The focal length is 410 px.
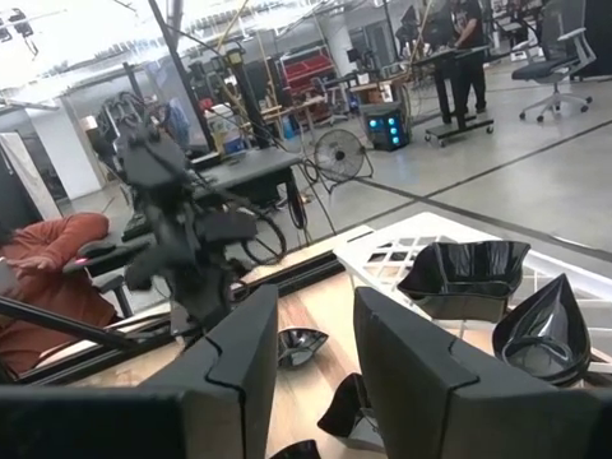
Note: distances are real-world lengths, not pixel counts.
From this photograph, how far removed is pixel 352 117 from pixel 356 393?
14.755ft

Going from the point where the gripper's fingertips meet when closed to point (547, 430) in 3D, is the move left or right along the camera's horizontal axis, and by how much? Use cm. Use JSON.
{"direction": "right", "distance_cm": 2.2}

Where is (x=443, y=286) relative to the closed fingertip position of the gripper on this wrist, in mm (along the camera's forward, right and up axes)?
(245, 113, -29)

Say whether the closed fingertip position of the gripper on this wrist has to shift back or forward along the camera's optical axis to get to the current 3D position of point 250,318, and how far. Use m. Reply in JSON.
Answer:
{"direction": "back", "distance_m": 0.027}

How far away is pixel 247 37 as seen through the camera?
4246mm

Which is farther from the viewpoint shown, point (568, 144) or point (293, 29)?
point (293, 29)

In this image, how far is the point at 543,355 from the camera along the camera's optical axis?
0.263 metres

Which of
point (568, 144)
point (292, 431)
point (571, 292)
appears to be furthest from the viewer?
point (568, 144)

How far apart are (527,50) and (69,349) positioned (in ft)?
17.475

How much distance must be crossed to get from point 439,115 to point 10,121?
15.166 feet

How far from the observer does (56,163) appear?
13.149ft

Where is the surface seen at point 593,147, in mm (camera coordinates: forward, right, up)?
(3410, 2258, 649)

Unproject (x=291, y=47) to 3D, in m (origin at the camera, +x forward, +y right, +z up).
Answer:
(4.365, -0.164, 1.933)

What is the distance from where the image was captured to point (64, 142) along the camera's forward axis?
3.974 metres

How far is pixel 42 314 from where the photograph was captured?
0.631 m

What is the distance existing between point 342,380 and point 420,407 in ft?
1.558

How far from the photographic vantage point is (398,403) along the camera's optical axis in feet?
0.255

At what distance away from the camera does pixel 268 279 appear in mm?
788

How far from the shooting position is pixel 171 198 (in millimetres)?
429

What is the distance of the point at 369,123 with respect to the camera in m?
4.629

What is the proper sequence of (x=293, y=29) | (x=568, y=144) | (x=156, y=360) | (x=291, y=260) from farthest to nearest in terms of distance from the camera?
(x=293, y=29) > (x=568, y=144) > (x=291, y=260) > (x=156, y=360)

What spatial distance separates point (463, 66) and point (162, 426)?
16.117 ft

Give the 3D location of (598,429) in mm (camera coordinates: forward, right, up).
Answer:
(37, 25, -17)

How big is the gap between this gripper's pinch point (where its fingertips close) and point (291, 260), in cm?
74.8

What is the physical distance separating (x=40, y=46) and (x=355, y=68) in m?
3.211

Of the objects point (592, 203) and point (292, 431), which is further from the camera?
point (592, 203)

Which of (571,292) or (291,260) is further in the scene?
(291,260)
